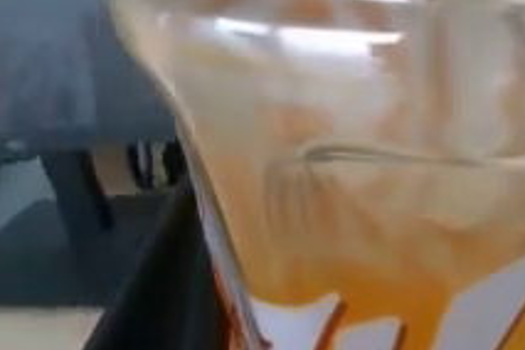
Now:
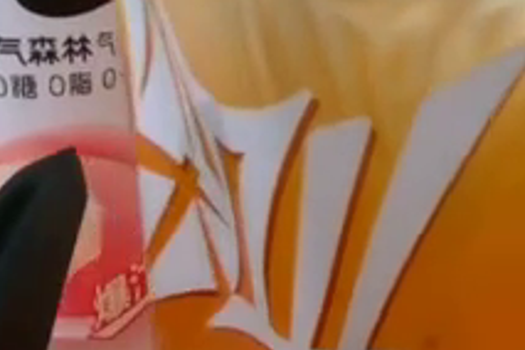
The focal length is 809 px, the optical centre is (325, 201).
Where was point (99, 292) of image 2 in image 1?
out of view
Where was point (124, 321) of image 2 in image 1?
out of view
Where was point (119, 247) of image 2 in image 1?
out of view
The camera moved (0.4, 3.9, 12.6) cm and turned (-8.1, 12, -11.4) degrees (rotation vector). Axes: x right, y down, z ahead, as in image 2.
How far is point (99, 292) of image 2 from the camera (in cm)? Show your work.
Same point in image 1: out of view, so can't triangulate
Estimated depth ≈ 16.5 cm
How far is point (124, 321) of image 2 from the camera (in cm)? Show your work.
Same point in image 1: out of view, so can't triangulate
Estimated depth ≈ 17.1 cm
